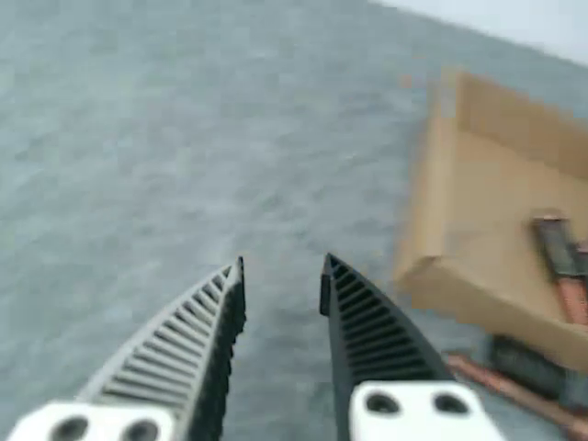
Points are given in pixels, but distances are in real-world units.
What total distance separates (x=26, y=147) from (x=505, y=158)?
11.08 inches

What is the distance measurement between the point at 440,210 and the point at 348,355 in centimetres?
12.8

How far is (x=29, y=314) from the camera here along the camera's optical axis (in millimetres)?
170

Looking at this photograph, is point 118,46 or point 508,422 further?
point 118,46

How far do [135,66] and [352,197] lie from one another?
15.3 cm

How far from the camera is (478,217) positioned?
241 mm

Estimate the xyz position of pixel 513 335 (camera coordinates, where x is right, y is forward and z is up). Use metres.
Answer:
(0.104, 0.195, -0.053)

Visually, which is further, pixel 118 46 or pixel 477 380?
pixel 118 46

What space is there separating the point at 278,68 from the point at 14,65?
0.155m

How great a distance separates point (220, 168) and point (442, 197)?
0.374 feet

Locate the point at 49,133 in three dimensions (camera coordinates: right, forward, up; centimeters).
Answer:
(-12.7, 21.9, 4.7)

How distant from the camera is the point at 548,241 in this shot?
0.231m

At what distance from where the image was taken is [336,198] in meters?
0.221

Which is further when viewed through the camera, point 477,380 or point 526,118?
point 526,118

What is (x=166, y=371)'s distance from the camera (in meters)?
0.086

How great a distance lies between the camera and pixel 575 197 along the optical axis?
0.263 m

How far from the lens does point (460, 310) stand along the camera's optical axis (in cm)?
19.6

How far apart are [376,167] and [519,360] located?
0.390ft

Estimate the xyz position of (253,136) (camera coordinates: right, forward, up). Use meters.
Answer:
(-0.022, 0.236, 0.049)

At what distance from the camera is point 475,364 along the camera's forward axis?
185 millimetres

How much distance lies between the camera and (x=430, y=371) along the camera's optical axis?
0.268ft
